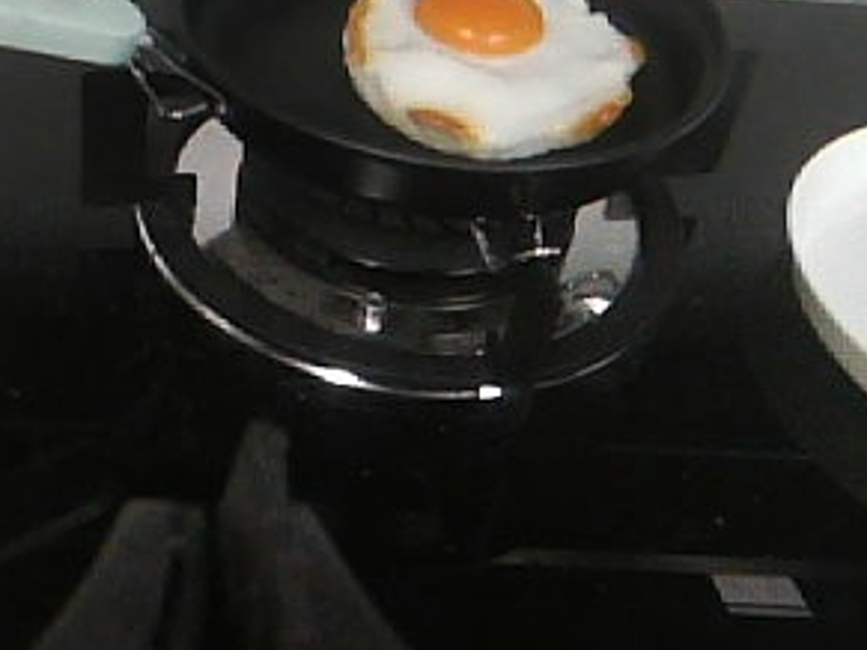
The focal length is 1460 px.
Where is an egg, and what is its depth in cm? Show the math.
Position in the image: (490, 64)
Endpoints: (347, 65), (642, 54)
Apparent size = √((642 - 347)² + (65 - 54)²) = 295 px
Actual size ≈ 9.2 cm
Depth = focal length × actual size / apparent size = 1460 × 9.2 / 295 = 45.5 cm
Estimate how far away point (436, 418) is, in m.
0.41
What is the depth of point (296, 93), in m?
0.43
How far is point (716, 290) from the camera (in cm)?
47.2
